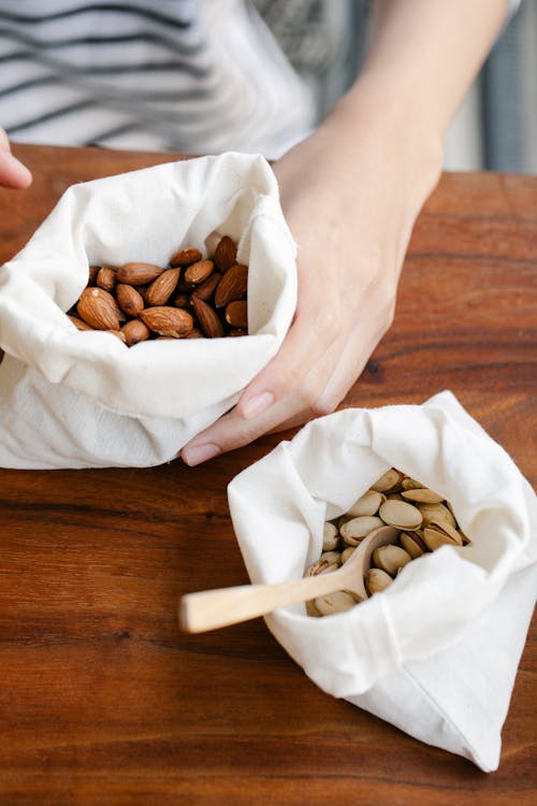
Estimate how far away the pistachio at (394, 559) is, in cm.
45.5
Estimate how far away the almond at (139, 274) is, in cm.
47.9
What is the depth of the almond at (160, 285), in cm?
47.5
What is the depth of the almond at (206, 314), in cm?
47.3
